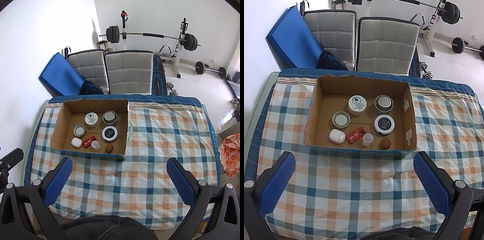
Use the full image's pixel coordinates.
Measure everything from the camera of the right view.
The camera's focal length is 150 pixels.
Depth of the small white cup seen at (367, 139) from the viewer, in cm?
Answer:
About 49.0 cm
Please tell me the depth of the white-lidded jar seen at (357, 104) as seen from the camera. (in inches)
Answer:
About 21.8 in
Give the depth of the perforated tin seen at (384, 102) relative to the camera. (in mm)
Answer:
About 535 mm
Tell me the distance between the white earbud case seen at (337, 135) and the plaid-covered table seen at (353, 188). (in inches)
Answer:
About 7.3 in
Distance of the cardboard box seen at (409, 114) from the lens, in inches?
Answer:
About 19.8 in
